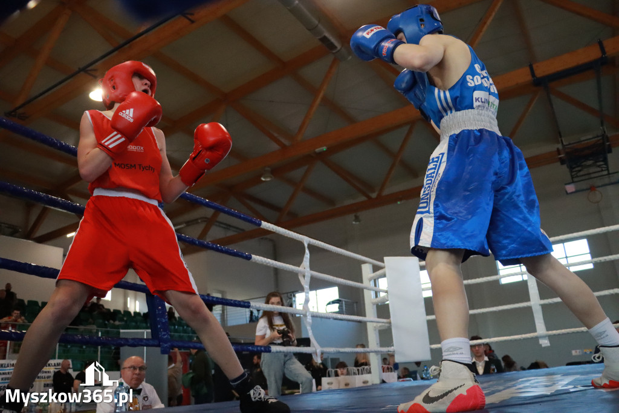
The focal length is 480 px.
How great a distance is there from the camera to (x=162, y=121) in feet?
28.5

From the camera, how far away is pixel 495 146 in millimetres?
1288

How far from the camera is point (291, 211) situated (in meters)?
13.5

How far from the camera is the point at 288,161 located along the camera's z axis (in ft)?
35.2

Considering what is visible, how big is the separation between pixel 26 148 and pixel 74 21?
3.37 metres

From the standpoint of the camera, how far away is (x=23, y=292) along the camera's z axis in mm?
9375

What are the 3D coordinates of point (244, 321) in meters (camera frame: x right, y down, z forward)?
(-1.81, 3.19, 13.36)

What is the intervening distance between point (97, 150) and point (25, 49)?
6.43 m

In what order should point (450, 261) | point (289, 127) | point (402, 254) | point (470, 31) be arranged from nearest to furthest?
point (450, 261), point (470, 31), point (289, 127), point (402, 254)

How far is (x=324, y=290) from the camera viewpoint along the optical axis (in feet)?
43.2

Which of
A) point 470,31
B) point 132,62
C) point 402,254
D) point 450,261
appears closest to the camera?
point 450,261

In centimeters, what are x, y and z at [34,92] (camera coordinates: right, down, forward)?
(-419, -174, 732)

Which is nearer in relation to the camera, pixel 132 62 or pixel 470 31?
pixel 132 62

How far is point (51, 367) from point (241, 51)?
4.98 meters

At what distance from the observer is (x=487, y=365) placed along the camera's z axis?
425 centimetres

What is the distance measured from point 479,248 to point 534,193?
38cm

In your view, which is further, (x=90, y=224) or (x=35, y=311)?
(x=35, y=311)

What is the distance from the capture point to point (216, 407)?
172 cm

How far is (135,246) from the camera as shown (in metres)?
1.31

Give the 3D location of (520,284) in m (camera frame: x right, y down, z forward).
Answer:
(4.66, 1.73, 10.59)

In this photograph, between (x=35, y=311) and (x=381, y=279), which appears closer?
(x=35, y=311)

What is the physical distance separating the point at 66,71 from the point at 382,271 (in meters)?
5.90

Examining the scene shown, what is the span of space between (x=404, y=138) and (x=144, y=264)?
8.63 m
